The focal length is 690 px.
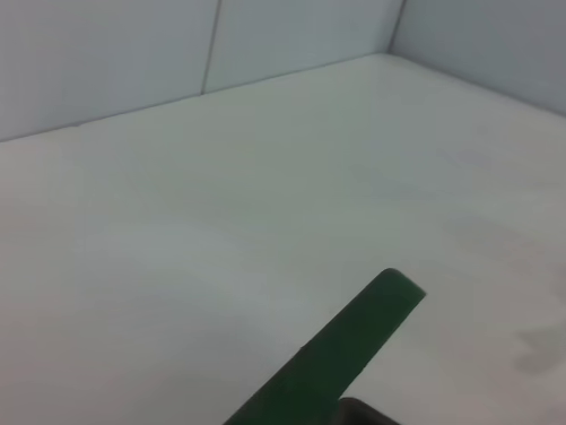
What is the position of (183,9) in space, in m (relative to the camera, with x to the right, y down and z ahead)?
(-0.074, -0.152, 0.509)

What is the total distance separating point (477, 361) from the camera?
351 mm

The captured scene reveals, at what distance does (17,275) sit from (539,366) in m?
0.262

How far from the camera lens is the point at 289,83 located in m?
0.674

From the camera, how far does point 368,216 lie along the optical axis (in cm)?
46.5

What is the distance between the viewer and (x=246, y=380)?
0.297m

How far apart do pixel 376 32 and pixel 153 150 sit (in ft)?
1.483

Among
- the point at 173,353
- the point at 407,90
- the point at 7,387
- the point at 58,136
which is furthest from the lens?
the point at 407,90

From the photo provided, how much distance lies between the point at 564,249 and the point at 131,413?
0.344 m

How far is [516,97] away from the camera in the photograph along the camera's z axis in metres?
0.818

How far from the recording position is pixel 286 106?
24.13 inches

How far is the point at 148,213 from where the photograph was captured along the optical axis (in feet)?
1.305

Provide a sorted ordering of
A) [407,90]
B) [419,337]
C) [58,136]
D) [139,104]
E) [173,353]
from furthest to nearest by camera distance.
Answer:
[407,90]
[139,104]
[58,136]
[419,337]
[173,353]

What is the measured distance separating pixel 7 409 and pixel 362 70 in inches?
23.89

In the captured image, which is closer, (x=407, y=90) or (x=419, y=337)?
(x=419, y=337)

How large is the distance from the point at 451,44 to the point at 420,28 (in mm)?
43

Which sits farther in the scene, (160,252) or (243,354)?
(160,252)

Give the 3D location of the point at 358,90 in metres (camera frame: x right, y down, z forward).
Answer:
(0.077, -0.124, 0.707)

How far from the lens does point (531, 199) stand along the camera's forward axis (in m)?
0.560

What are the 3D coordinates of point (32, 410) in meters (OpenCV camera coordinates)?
(-0.093, 0.074, 0.255)

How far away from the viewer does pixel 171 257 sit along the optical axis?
1.195 ft

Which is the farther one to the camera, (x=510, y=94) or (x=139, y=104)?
(x=510, y=94)

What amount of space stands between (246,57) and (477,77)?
346mm
